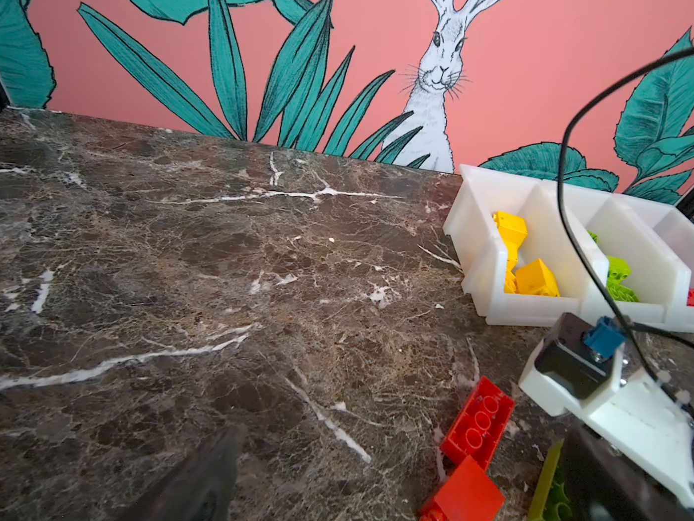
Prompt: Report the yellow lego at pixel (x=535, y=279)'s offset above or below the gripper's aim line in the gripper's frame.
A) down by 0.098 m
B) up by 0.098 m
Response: A

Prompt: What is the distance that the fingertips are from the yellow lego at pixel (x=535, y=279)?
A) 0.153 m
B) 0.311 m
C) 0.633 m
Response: B

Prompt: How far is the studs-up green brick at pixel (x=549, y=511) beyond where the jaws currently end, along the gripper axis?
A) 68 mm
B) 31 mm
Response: A

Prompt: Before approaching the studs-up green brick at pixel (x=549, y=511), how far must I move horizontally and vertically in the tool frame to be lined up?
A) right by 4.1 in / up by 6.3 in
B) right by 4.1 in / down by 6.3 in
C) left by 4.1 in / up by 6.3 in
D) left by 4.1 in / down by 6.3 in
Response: B

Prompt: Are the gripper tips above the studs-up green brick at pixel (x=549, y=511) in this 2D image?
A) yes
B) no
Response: A

